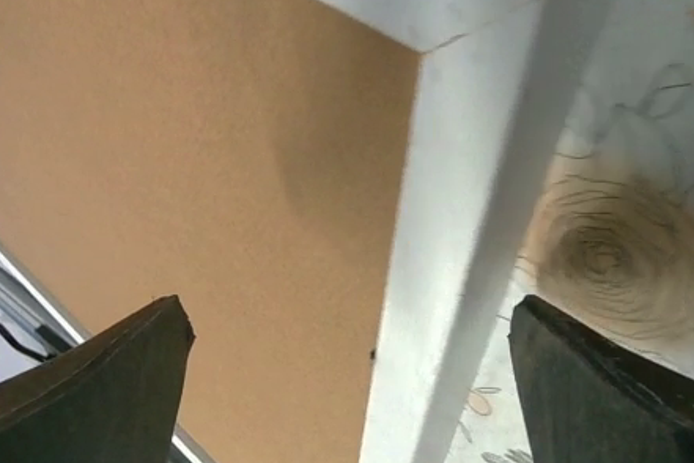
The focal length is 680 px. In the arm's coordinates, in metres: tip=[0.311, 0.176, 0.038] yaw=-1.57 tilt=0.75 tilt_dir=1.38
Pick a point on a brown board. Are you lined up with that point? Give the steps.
Brown board: pixel (156, 106)
Spot straight below the gripper: (386, 274)
Gap right in the picture ~ -0.088 m
Gap up in the picture ~ 0.007 m
Picture right, in the arm's axes = (cos(yaw), sin(yaw)) = (cos(-1.57), sin(-1.57)) = (0.001, -1.000)
Picture up, in the arm's axes = (-sin(yaw), cos(yaw)) = (1.000, 0.001)
Move = gap right * picture right + gap up * picture up = -0.088 * (0.001, -1.000) + 0.007 * (1.000, 0.001) = (0.007, 0.088) m
Target = tip + move = (0.311, 0.176) + (0.007, 0.088) = (0.318, 0.264) m
Distance to move = sqrt(0.007**2 + 0.088**2) = 0.088 m
Lined up (within 0.02 m)? 0.088 >= 0.02, so no
